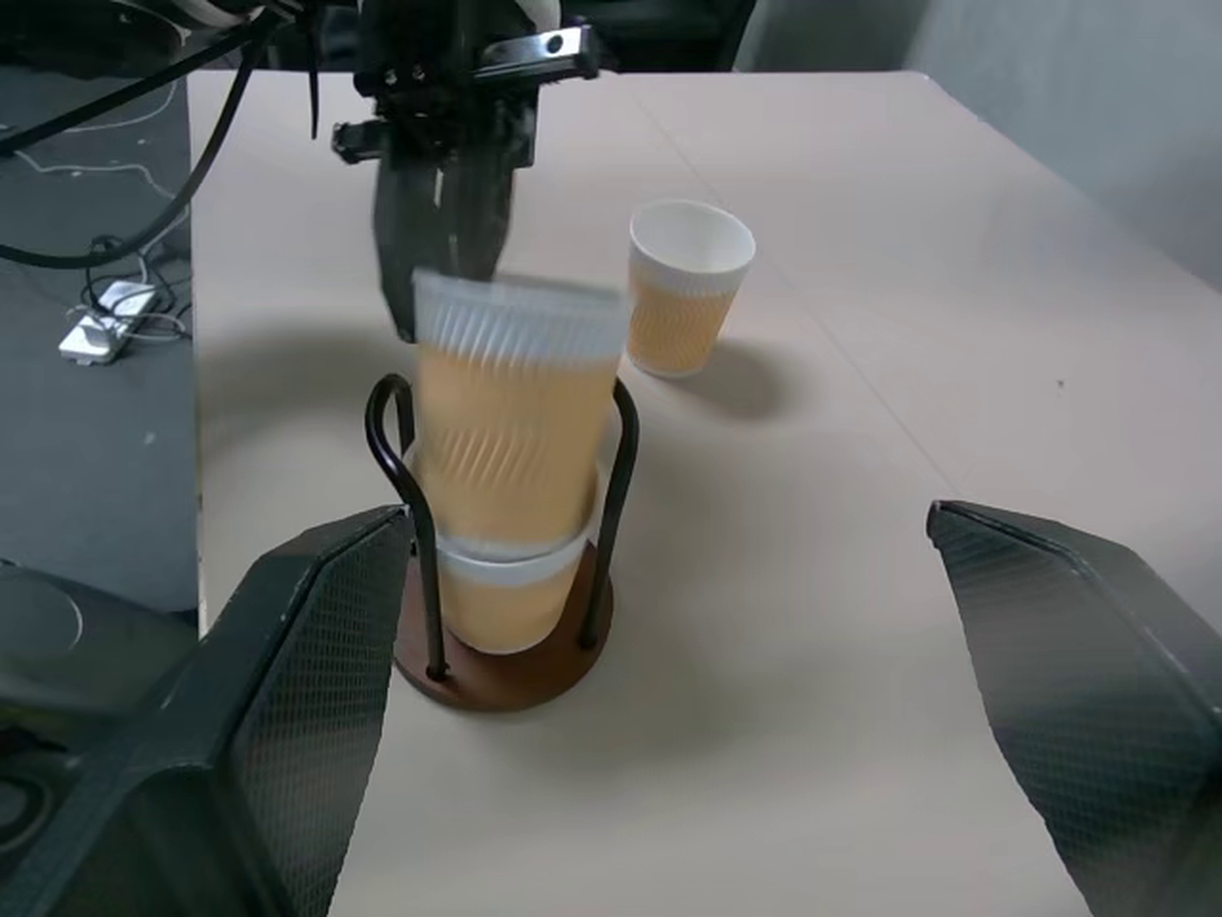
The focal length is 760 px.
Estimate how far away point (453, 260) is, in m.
0.242
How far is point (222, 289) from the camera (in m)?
0.467
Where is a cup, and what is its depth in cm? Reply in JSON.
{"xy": [669, 276], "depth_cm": 40.5}
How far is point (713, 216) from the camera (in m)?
0.440
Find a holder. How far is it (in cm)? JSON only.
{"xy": [464, 679], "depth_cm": 31.1}
